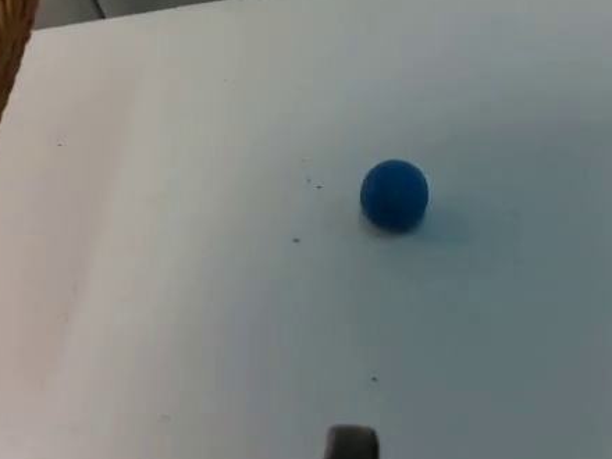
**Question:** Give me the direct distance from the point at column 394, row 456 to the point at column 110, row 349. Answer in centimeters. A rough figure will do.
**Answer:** Roughly 19 cm

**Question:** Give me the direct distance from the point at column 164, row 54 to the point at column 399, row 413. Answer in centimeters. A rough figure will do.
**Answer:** Roughly 41 cm

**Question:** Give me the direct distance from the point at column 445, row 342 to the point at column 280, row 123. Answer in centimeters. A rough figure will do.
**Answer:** Roughly 24 cm

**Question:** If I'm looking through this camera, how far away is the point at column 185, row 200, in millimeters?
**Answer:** Roughly 599 mm

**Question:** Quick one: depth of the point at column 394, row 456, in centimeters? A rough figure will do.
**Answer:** Roughly 43 cm

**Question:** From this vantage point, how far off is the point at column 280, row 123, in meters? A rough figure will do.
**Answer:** Roughly 0.64 m

